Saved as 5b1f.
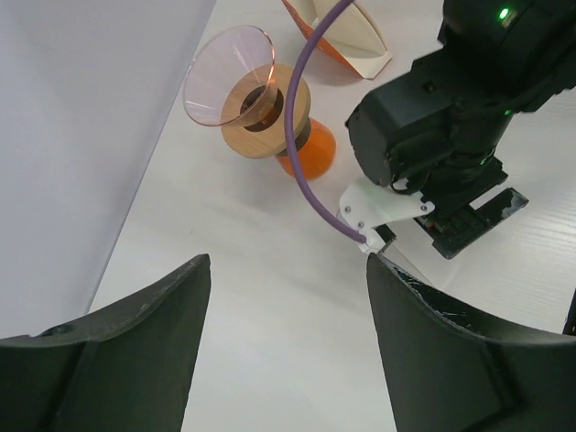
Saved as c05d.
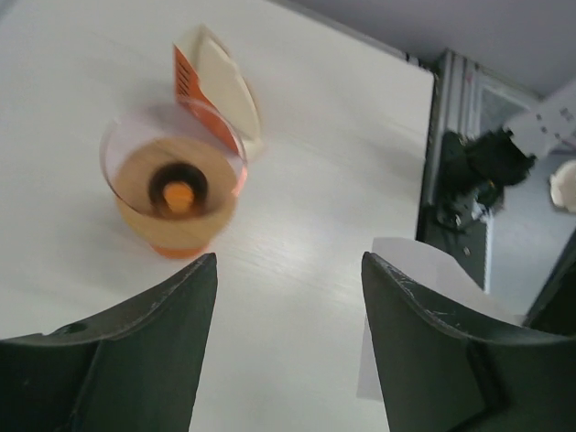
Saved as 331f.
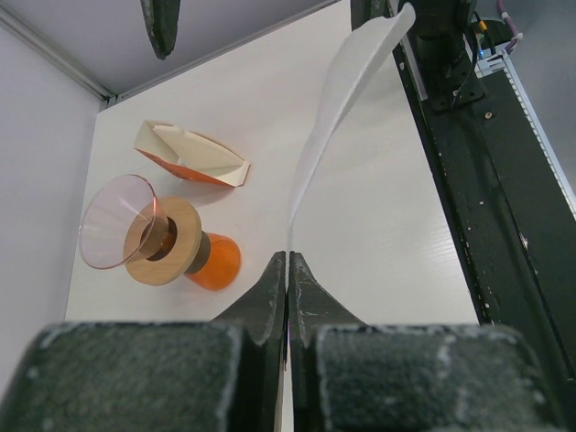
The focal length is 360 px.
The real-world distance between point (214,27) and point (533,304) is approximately 31.6 in.
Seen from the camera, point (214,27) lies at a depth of 31.8 in.
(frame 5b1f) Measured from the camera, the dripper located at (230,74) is 16.7 in away.
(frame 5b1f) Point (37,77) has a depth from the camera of 21.3 in.
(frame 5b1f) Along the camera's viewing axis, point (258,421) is 19.0 in out.
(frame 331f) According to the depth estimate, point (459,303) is 16.8 in from the camera.
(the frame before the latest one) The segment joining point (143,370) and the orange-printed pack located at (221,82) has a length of 18.9 in.
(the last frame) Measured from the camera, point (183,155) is 25.7 in away.
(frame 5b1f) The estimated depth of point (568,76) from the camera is 7.6 in.
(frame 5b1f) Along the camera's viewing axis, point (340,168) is 20.4 in out.
